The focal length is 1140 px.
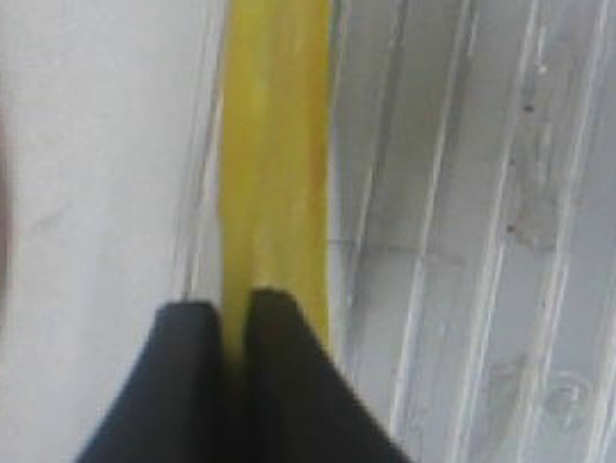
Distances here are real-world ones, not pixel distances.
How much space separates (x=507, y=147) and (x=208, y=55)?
54mm

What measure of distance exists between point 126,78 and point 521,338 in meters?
0.083

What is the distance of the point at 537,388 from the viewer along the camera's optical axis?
0.691 feet

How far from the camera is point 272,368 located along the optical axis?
101 mm

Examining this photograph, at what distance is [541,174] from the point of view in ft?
0.656

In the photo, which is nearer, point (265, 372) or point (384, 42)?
point (265, 372)

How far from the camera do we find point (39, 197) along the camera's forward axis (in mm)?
207

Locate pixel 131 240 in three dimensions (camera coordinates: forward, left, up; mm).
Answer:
(208, 32, -2)

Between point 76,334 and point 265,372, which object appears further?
point 76,334

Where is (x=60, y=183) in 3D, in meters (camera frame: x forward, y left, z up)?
(0.206, 0.045, 0.008)

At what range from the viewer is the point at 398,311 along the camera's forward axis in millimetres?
208

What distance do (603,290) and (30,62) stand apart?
108mm

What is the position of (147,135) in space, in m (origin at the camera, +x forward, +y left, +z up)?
(0.202, 0.029, 0.017)

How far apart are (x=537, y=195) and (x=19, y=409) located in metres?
0.104

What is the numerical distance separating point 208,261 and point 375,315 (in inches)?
1.23

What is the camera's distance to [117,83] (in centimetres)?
20.0

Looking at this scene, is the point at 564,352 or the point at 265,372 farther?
the point at 564,352

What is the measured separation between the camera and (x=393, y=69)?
196mm

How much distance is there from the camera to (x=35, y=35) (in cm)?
19.8

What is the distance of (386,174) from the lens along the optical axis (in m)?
0.201

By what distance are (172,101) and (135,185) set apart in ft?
0.056
